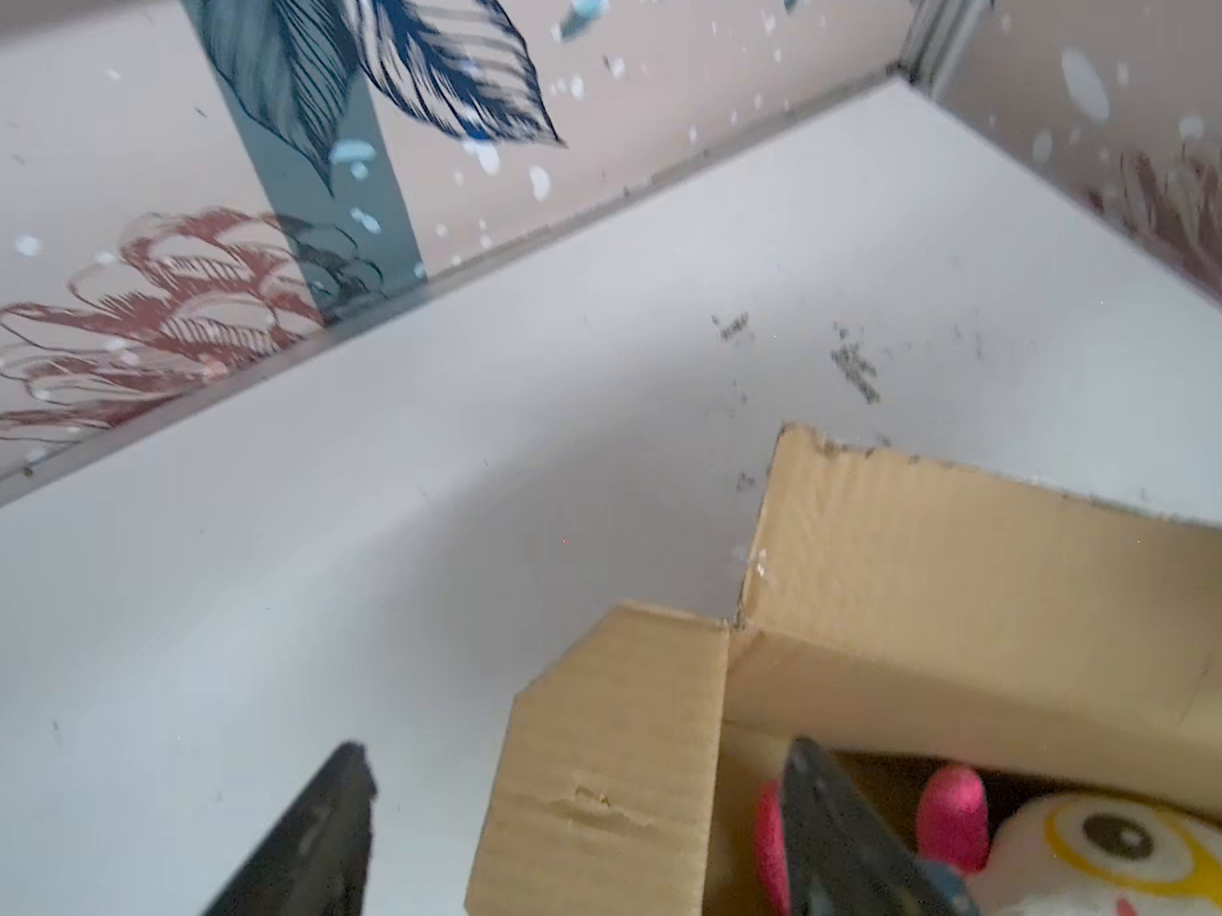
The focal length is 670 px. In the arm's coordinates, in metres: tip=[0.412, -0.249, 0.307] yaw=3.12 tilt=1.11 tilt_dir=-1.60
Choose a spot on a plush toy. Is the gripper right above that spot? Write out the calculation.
Plush toy: pixel (1119, 899)
Going straight down, the gripper lands at: (563, 846)
Error right in the image ≈ 0.191 m
Error up in the image ≈ -0.013 m
Image right, in the arm's axes = (cos(yaw), sin(yaw)) = (cos(3.12), sin(3.12)) = (-1.000, 0.022)
Image up, in the arm's axes = (-sin(yaw), cos(yaw)) = (-0.022, -1.000)
Move = error right × image right + error up × image up = 0.191 × (-1.000, 0.022) + (-0.013) × (-0.022, -1.000) = (-0.191, 0.017) m
New position = tip + move = (0.412, -0.249) + (-0.191, 0.017) = (0.221, -0.232) m
Distance to move = √((-0.191)² + 0.017²) = 0.192 m
Lined up (within 0.02 m)? 0.192 ≥ 0.02, so no
